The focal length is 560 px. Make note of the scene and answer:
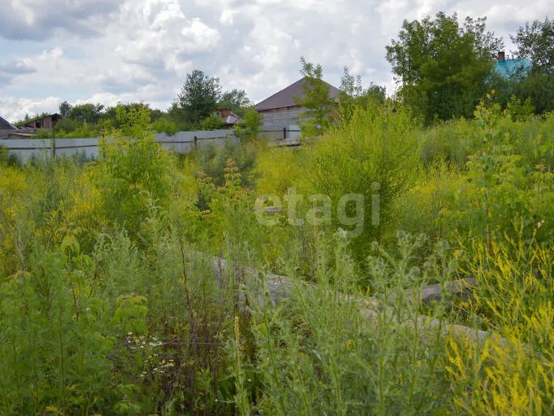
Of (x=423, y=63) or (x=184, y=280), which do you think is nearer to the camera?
(x=184, y=280)

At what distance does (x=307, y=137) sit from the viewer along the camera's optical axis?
39.1ft

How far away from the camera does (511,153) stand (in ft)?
19.9

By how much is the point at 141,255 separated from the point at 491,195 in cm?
274

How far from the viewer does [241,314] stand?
3.63 m

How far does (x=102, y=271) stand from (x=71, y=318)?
1906mm

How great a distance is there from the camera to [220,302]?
11.8ft

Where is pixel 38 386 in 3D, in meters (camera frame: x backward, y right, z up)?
(-2.23, -0.91, -0.69)

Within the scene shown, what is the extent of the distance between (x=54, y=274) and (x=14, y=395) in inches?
18.2

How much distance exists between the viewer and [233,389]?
3.13 metres

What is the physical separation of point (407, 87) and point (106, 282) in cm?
2394

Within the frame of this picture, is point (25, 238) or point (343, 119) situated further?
point (343, 119)

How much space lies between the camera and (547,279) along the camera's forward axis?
3231mm

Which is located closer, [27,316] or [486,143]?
[27,316]

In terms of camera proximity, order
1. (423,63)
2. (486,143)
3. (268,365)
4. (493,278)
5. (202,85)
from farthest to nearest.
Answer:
(202,85) > (423,63) > (486,143) > (493,278) > (268,365)

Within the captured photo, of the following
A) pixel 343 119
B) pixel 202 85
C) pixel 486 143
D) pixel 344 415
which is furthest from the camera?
pixel 202 85

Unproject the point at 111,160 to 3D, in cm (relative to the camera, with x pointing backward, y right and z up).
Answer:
(-627, -179, 51)

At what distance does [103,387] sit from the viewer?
2537mm

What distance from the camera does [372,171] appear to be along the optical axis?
511cm

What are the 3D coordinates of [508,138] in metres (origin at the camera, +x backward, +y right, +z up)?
(-4.39, 1.85, 0.56)

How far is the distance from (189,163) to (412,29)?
18.8 metres

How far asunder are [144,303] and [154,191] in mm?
2675

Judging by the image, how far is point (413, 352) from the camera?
6.06ft
